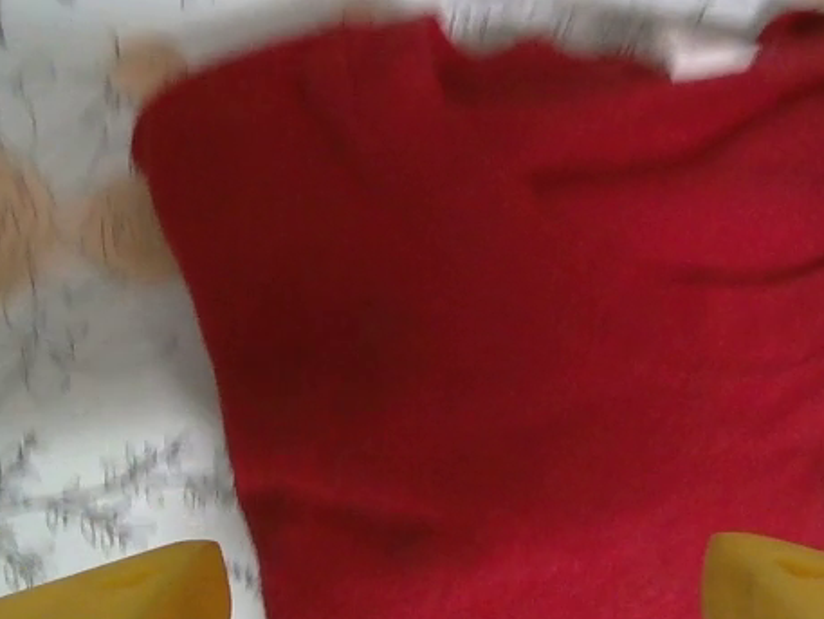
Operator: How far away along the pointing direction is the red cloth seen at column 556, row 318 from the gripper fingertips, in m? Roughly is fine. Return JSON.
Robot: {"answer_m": 0.07}
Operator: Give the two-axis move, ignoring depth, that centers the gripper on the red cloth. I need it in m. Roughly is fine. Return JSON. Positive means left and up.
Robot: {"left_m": -0.02, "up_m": 0.00}
